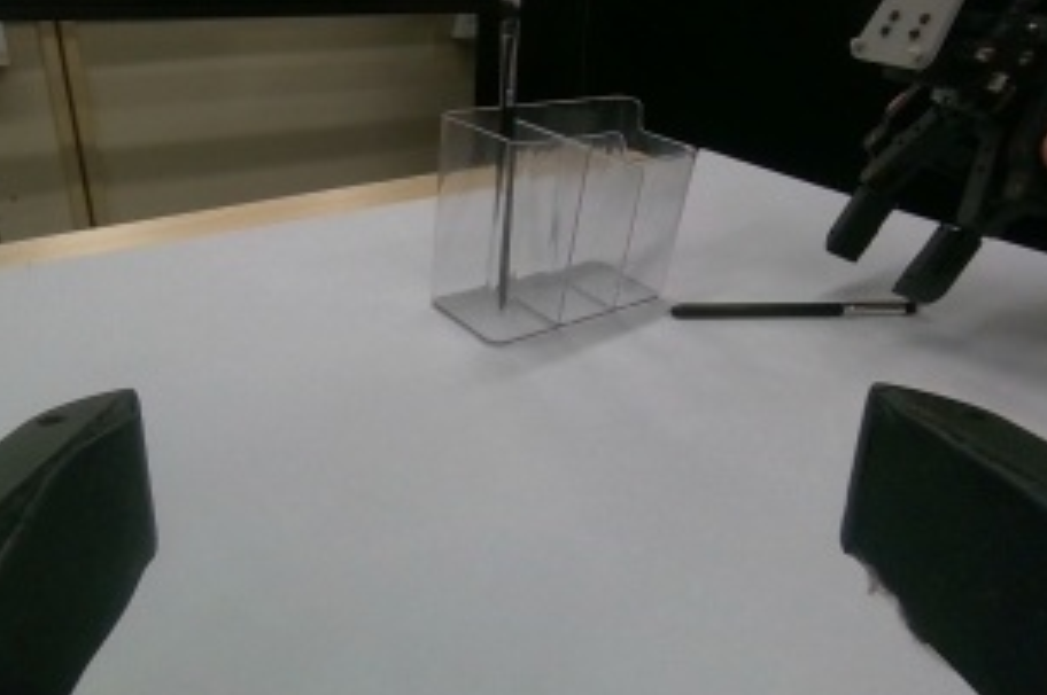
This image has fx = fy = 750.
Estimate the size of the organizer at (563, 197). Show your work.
Physical size ~ 11.8 cm
Edge pixels: (563, 101), (563, 325)
Apparent size = 325 - 101 = 224 px
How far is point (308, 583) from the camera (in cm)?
23.5
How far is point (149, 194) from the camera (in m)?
1.505
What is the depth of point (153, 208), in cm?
152.4
